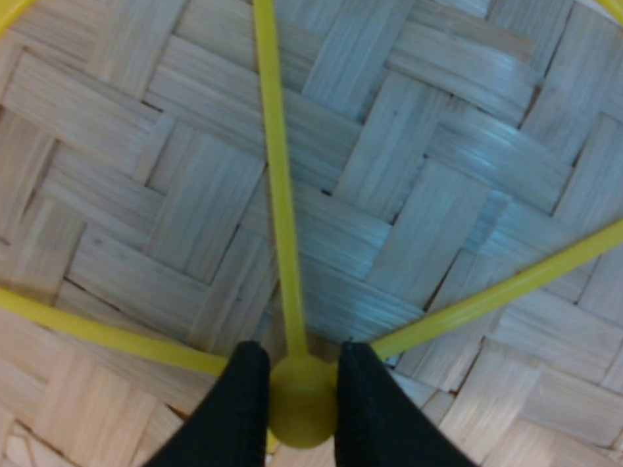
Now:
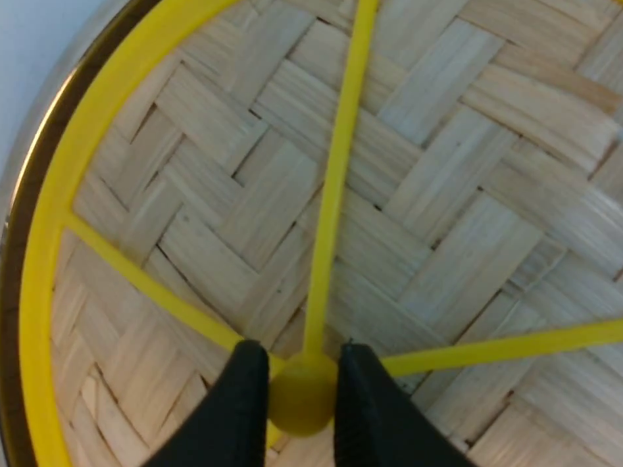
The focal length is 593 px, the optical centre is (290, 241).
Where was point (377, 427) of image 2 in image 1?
on the gripper
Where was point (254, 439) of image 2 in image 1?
on the gripper
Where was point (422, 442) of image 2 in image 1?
on the gripper
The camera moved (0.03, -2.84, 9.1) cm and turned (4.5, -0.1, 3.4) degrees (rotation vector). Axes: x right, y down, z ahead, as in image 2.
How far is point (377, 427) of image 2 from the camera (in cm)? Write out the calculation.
In image 1: it moves with the camera, so can't triangulate
Depth ≈ 8.5 cm
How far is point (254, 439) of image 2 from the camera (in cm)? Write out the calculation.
In image 1: it moves with the camera, so can't triangulate
Depth ≈ 8.9 cm
